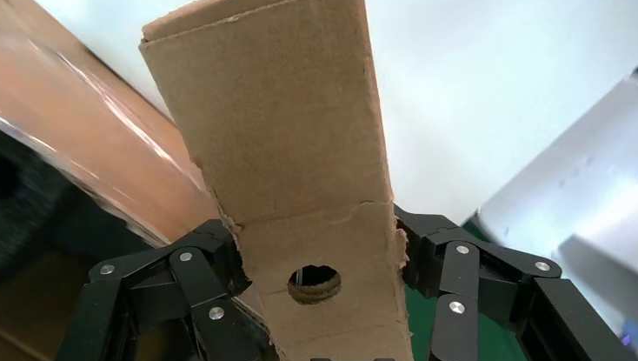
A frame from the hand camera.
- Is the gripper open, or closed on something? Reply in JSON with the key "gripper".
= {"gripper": "closed on something"}
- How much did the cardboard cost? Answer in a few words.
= Can't tell from the photo.
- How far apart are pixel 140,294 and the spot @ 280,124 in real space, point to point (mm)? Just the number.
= 64
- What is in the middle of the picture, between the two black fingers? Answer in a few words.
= Brown cardboard with a hole
